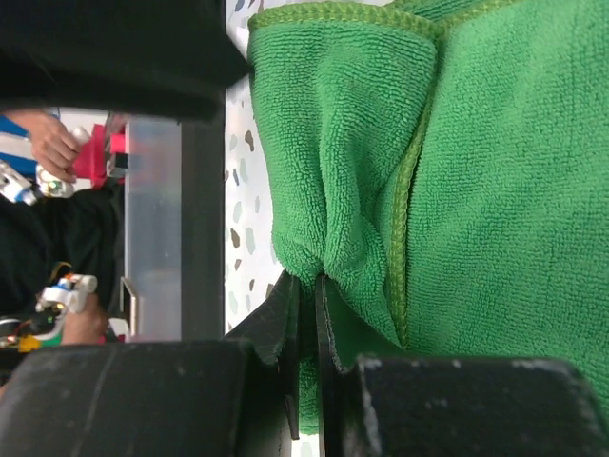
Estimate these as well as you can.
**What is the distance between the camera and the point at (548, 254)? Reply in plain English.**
The point at (548, 254) appears at a camera distance of 9.1 cm.

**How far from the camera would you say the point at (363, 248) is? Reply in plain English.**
Along the camera's viewing axis, the point at (363, 248) is 12.7 cm out.

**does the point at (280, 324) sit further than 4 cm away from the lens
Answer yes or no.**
yes

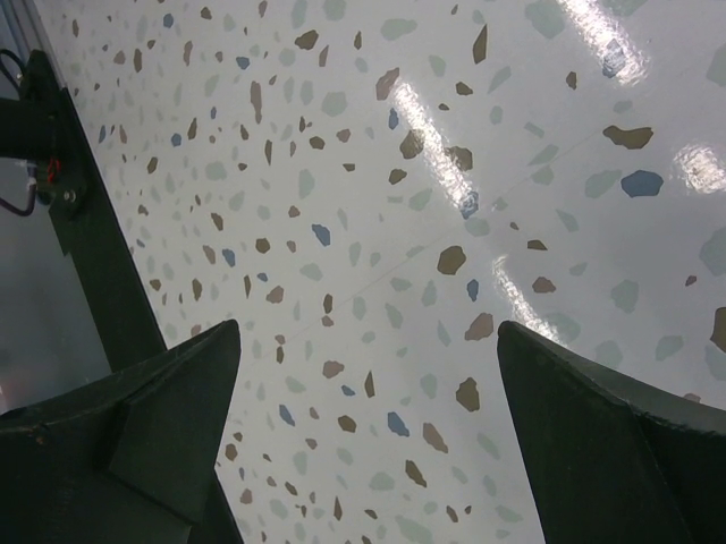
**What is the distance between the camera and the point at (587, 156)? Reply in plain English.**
The point at (587, 156) appears at a camera distance of 20.6 cm.

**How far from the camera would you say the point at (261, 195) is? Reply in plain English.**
Along the camera's viewing axis, the point at (261, 195) is 33.6 cm out.

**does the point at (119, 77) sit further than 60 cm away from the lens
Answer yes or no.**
no

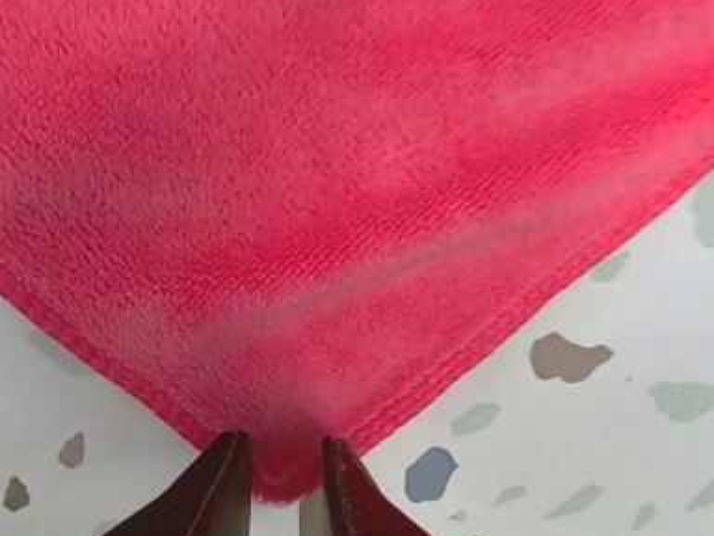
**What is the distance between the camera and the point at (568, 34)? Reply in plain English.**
The point at (568, 34) appears at a camera distance of 13.2 cm.

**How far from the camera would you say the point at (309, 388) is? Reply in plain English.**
Along the camera's viewing axis, the point at (309, 388) is 14.7 cm out.

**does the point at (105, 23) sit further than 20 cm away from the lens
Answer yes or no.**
no

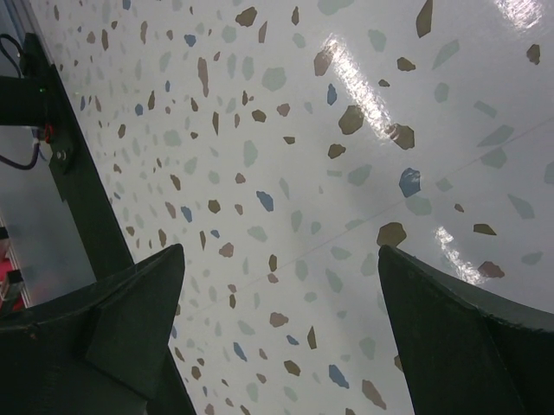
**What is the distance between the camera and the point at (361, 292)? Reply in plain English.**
The point at (361, 292) appears at a camera distance of 21.4 cm.

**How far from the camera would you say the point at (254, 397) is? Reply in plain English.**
Along the camera's viewing axis, the point at (254, 397) is 30.4 cm out.

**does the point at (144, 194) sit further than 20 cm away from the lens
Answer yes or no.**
yes

